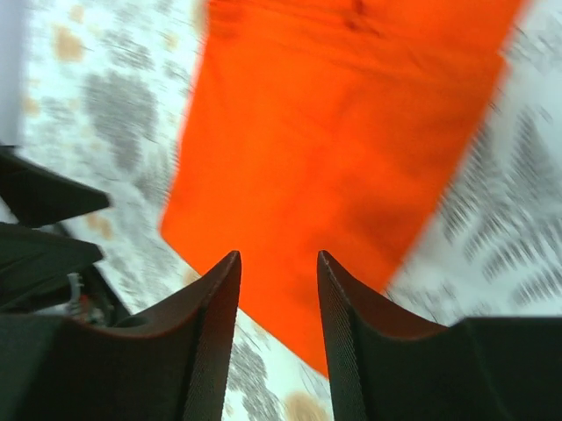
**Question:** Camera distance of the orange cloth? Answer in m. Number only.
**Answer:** 0.197

